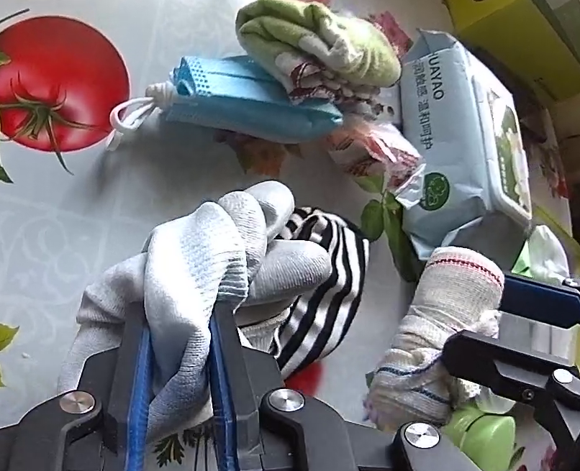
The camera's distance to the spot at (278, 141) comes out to 9.0 inches.
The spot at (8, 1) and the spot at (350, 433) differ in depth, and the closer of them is the spot at (350, 433).
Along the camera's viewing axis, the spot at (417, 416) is 6.4 inches out.
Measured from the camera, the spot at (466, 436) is 9.5 inches away.
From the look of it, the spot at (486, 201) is 9.7 inches from the camera.
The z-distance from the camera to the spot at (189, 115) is 7.3 inches.
